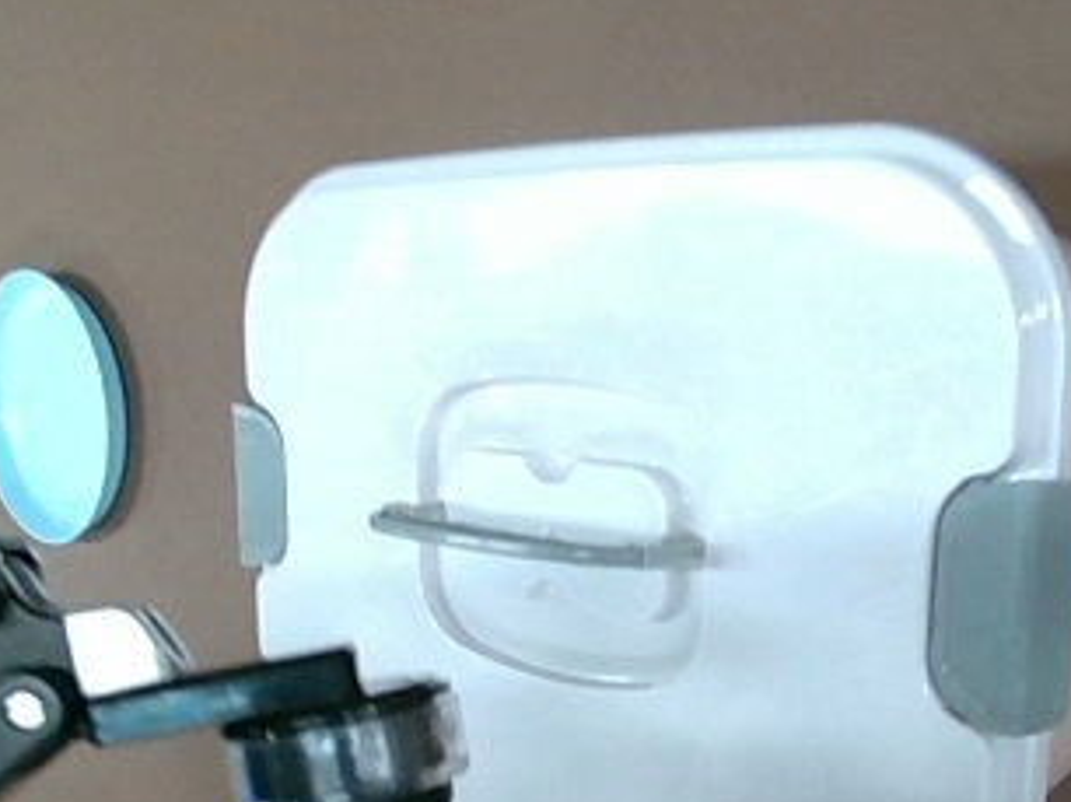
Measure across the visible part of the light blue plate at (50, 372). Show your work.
Actual size ≈ 18.7 cm
Edge pixels: (50, 278), (50, 544)
Apparent size = 544 - 278 = 266 px
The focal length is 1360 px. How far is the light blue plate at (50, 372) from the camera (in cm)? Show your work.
Depth = focal length · actual size / apparent size = 1360 · 18.7 / 266 = 95.6 cm
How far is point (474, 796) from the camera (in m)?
0.495
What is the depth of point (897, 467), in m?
0.359
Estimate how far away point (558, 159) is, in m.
0.417
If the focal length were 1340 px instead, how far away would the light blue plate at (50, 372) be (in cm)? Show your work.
Depth = focal length · actual size / apparent size = 1340 · 18.7 / 266 = 94.2 cm
